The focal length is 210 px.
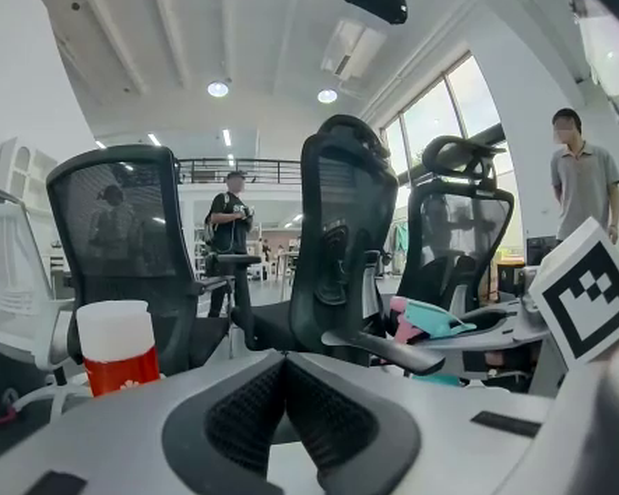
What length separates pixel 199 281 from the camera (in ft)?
1.680

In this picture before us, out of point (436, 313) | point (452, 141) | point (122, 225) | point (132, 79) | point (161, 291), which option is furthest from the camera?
point (132, 79)

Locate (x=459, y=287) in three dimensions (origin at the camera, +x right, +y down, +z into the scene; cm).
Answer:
(59.0, 15.5, 75.3)

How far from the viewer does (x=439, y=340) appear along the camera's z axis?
0.179 metres

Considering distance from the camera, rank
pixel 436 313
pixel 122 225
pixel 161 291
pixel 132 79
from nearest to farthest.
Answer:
pixel 436 313 < pixel 122 225 < pixel 161 291 < pixel 132 79

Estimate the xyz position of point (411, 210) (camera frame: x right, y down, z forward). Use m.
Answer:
(0.345, -0.123, 0.685)

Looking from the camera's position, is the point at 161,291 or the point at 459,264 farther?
the point at 459,264

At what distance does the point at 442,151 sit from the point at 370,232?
39.3 centimetres

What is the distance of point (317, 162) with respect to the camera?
1.707ft

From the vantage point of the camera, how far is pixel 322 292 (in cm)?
65.3

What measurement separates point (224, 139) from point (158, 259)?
5624 millimetres

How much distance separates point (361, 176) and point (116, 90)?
288.97 inches

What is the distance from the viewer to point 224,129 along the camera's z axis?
4.792m

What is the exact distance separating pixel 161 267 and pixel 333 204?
1.661 ft

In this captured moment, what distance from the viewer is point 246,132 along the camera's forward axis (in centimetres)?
500.7

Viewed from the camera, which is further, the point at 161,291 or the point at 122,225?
the point at 161,291

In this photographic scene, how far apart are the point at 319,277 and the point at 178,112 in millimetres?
6226

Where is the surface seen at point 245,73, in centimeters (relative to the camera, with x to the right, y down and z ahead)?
(-147.4, -437.8, 421.0)

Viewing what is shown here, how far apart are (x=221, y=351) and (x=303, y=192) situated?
72.0 centimetres

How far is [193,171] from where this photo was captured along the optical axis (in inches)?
185.85

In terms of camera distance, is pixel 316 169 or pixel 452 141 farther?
pixel 452 141

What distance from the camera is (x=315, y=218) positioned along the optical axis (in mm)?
557

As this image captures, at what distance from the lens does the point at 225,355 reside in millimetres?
784
